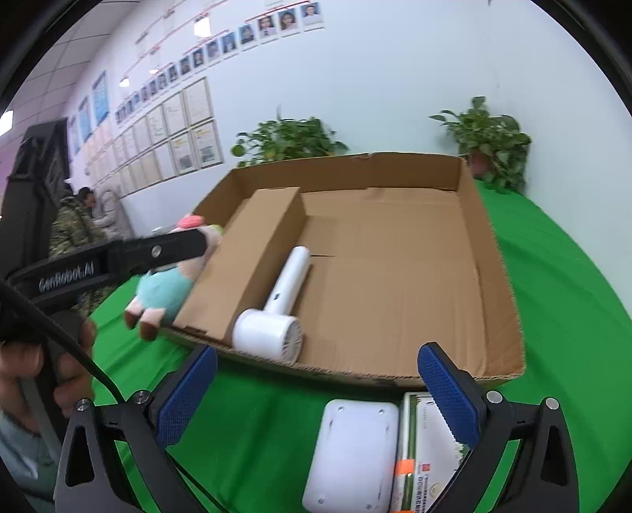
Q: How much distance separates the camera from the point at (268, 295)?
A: Roughly 31.1 centimetres.
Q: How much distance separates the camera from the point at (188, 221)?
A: Roughly 27.4 centimetres.
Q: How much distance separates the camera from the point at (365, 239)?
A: Roughly 36.4 centimetres.
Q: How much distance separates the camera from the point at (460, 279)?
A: Roughly 28.6 centimetres.
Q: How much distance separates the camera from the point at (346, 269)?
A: Roughly 33.7 centimetres.
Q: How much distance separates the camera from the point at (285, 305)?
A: Roughly 28.4 centimetres.
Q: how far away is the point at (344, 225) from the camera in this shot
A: Roughly 39.0 centimetres from the viewpoint.
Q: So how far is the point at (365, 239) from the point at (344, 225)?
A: Just about 4.6 centimetres.
